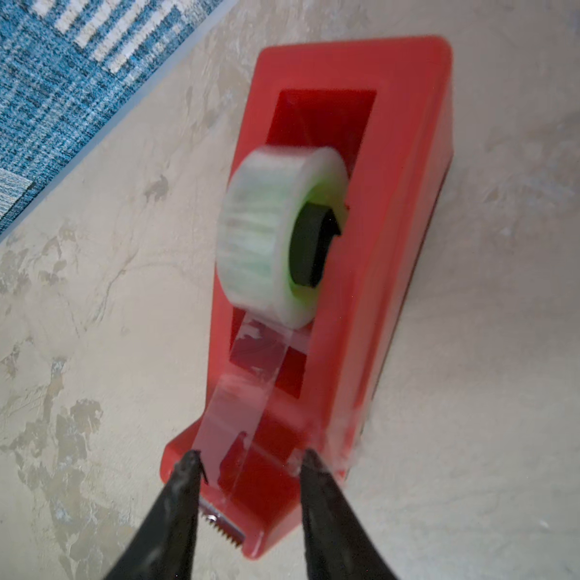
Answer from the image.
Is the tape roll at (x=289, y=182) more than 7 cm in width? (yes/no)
no

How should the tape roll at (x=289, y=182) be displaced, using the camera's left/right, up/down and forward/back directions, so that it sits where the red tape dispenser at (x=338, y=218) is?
right 1.5 cm / down 0.7 cm / forward 0.7 cm

